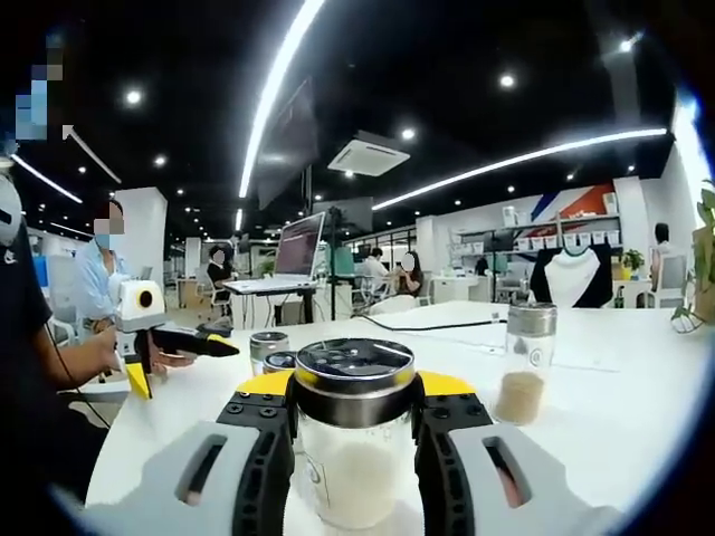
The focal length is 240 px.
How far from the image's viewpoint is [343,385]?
7.9cm

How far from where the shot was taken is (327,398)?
7.8 cm

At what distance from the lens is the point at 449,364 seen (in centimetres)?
37.0

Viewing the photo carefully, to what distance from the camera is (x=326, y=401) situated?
7.8 centimetres

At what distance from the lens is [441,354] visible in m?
0.43

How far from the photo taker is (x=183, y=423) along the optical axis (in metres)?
0.15

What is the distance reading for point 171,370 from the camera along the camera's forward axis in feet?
0.81

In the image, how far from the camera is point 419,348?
0.46 m

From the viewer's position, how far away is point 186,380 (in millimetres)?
233

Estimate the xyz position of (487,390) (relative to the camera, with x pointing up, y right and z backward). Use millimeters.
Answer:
(-170, 183, -262)

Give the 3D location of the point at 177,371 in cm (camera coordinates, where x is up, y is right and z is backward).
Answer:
(-15.1, -26.5, -24.9)
